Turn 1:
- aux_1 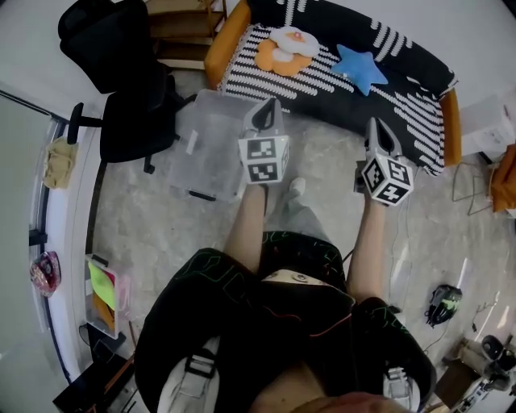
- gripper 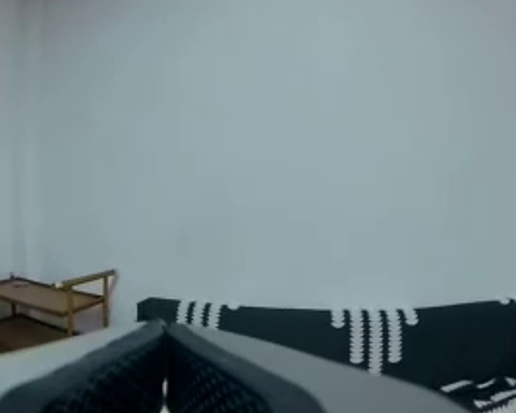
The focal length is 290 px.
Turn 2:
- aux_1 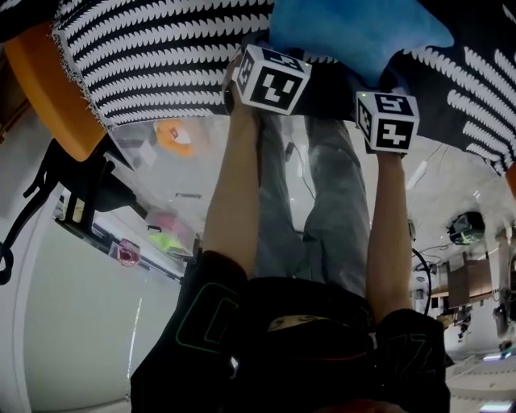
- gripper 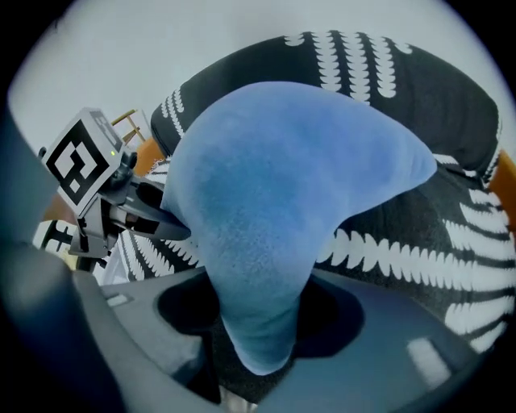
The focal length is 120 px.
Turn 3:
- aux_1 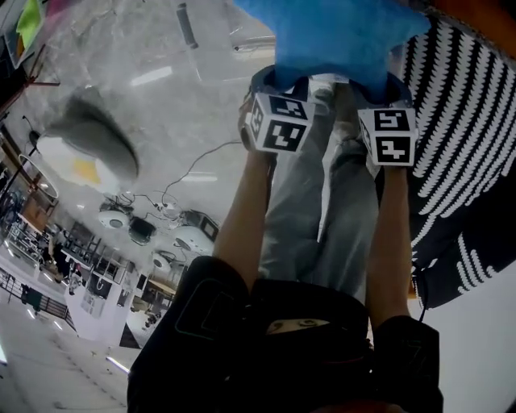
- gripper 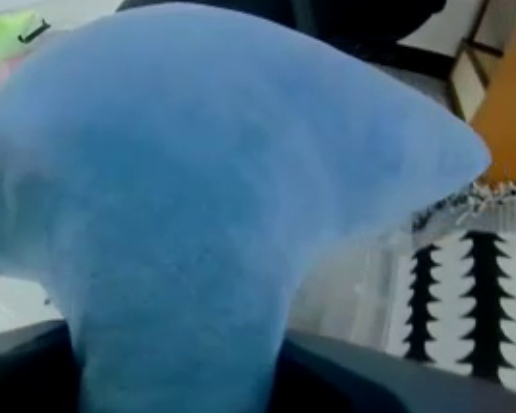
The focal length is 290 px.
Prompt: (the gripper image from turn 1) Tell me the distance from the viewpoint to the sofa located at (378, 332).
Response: 100.0 centimetres

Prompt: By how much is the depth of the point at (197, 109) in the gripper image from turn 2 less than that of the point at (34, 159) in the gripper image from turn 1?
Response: 99.1 centimetres

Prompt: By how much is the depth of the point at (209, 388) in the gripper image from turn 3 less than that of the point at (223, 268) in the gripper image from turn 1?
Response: 108.4 centimetres

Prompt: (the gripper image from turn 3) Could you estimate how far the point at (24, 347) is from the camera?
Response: 5.0 centimetres

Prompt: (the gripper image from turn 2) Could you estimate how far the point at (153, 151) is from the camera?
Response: 47.8 centimetres

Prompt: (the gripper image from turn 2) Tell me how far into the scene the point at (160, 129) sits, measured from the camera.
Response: 43.3 centimetres

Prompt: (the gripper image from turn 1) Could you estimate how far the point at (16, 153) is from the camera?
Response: 129.0 centimetres

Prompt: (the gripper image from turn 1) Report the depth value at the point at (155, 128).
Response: 120.9 centimetres

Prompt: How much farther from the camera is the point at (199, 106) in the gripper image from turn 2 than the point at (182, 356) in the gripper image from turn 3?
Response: 23.5 centimetres

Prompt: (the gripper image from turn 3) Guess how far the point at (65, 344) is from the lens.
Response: 6.1 centimetres

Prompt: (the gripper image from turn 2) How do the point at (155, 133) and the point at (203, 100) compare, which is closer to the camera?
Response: the point at (203, 100)

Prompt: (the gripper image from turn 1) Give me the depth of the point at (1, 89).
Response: 116.9 centimetres

